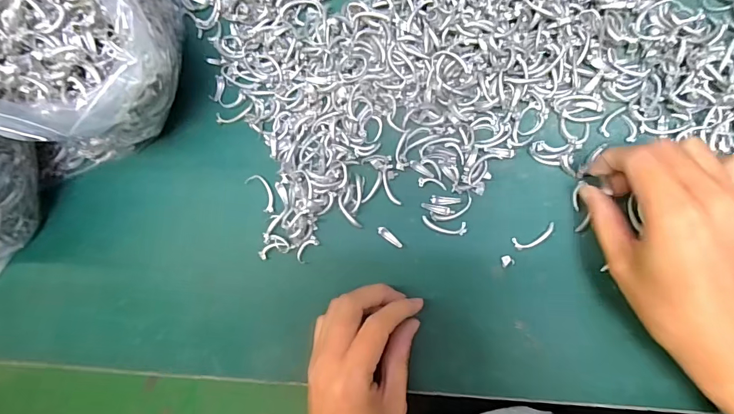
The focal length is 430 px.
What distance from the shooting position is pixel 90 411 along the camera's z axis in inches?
41.07

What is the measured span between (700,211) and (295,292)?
0.239m

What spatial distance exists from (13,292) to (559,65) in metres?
0.436

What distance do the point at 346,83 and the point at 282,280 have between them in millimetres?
147

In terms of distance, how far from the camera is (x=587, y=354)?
268 mm

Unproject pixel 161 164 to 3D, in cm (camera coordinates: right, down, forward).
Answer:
(-15.7, -3.2, 32.8)

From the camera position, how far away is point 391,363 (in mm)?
271

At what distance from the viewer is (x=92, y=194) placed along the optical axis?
1.085ft

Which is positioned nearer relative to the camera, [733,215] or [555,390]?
[733,215]

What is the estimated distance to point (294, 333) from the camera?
0.986 ft

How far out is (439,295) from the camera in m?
0.291

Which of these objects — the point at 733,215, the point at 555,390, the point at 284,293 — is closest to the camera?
the point at 733,215

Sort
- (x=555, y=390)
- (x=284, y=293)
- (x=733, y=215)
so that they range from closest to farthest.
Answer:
(x=733, y=215) → (x=555, y=390) → (x=284, y=293)

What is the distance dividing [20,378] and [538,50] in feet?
4.245

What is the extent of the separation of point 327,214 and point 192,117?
0.132m

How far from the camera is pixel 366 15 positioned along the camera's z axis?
0.308 metres

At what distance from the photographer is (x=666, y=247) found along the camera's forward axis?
20.3cm

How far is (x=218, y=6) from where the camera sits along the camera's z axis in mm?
333

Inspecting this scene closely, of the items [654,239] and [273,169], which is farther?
[273,169]

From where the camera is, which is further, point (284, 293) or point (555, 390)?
point (284, 293)

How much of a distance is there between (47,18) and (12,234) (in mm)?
160

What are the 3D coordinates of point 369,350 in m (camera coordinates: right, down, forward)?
(0.001, 0.082, 0.246)

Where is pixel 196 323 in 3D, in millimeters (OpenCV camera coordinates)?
(-126, 86, 318)
